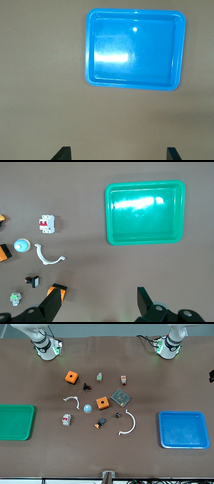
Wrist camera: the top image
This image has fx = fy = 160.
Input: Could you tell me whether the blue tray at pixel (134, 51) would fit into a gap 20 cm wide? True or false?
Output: false
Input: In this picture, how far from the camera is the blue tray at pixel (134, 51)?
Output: The camera is 581 mm from the blue tray at pixel (134, 51).
